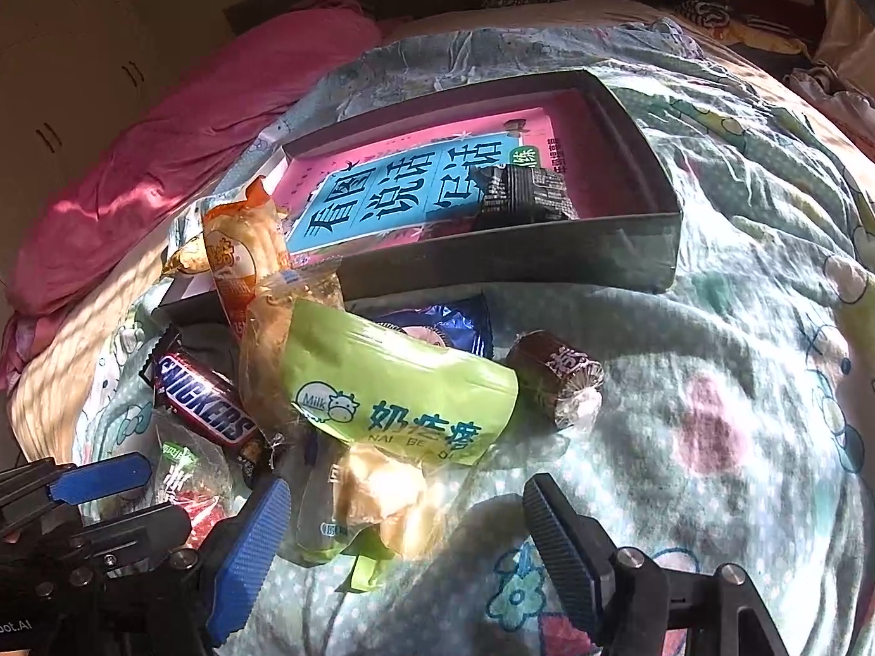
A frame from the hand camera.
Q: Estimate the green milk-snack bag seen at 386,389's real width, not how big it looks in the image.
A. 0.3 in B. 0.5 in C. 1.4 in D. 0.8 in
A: C. 1.4 in
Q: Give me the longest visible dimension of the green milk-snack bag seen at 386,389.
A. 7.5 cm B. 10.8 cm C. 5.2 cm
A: A. 7.5 cm
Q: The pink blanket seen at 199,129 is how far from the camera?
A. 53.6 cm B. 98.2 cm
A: A. 53.6 cm
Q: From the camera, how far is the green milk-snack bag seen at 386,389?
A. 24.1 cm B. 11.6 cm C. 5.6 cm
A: B. 11.6 cm
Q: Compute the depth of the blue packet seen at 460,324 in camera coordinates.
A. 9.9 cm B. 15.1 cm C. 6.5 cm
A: B. 15.1 cm
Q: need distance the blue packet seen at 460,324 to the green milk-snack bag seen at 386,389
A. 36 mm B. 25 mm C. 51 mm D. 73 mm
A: C. 51 mm
